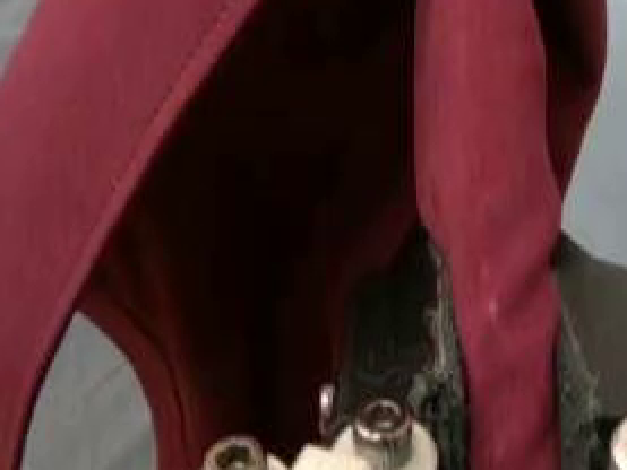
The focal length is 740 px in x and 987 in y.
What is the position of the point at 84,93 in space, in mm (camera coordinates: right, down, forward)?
(-36, -17, 125)

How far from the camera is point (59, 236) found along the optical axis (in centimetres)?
12.8

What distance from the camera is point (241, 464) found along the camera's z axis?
9.2cm

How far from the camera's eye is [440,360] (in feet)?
0.329

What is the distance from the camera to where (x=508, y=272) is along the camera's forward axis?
102mm

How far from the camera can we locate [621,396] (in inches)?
3.61

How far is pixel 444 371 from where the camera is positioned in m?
0.099

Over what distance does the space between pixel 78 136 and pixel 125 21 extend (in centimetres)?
1.6

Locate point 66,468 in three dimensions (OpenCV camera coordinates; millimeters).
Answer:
(-204, 148, 647)

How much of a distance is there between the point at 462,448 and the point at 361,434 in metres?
0.015

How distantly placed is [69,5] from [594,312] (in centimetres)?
9.2

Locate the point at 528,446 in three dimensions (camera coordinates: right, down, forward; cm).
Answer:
(2.9, 2.1, 9.6)

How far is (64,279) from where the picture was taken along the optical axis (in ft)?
0.420

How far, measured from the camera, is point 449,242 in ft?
0.351

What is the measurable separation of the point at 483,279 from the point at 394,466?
0.081 feet

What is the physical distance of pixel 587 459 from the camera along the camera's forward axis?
90mm
